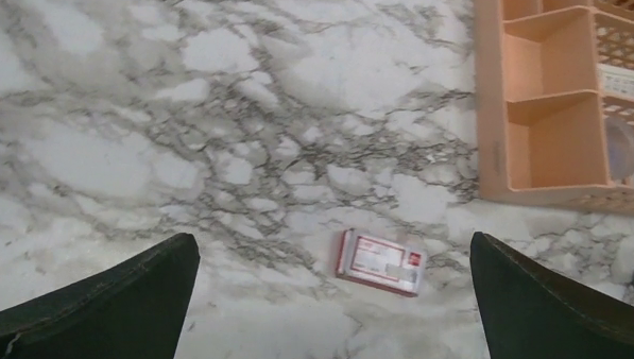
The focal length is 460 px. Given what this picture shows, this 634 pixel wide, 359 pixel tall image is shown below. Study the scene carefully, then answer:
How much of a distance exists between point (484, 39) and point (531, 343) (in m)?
0.400

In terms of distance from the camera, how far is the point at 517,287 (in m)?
0.102

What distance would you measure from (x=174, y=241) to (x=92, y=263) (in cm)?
21.6

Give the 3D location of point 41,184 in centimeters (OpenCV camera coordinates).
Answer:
(-18.3, 0.3, 32.1)

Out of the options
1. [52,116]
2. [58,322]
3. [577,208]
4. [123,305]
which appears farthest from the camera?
[577,208]

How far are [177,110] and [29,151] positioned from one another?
0.328ft

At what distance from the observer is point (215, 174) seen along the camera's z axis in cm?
35.4

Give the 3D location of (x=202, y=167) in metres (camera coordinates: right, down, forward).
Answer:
(-0.085, -0.009, 0.353)

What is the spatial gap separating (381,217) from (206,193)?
5.61 inches

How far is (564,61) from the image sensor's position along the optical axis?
1.338ft

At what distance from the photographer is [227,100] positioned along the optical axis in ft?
1.212

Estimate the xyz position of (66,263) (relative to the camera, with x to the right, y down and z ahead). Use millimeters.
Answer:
(-164, 56, 315)

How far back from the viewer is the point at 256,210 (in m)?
0.357

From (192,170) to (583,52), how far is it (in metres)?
0.346

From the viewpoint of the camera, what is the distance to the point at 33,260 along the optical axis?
310 mm

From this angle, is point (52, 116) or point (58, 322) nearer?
point (58, 322)

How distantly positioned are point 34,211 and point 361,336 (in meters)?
0.247

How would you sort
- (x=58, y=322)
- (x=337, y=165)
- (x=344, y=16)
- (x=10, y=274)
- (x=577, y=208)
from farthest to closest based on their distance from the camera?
1. (x=577, y=208)
2. (x=344, y=16)
3. (x=337, y=165)
4. (x=10, y=274)
5. (x=58, y=322)

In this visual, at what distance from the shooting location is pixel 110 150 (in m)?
0.338

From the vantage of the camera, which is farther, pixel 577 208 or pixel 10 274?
pixel 577 208

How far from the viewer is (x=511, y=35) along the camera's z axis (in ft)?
1.425

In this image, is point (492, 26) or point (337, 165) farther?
point (492, 26)

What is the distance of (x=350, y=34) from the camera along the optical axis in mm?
415
